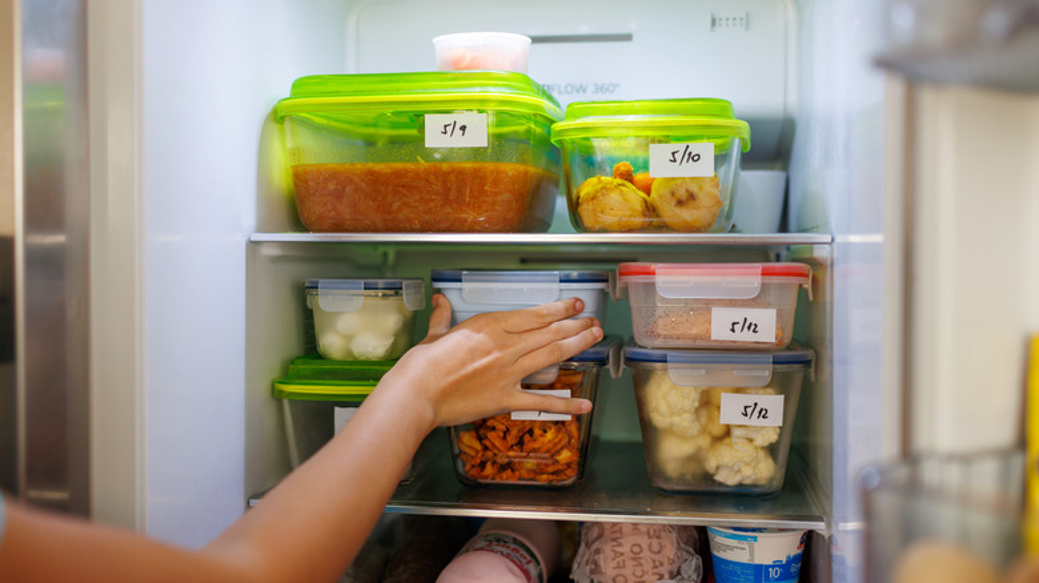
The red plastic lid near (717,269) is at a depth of eighty-seven centimetres.
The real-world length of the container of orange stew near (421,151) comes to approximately twenty-two centimetres.
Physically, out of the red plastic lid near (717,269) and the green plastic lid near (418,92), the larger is the green plastic lid.
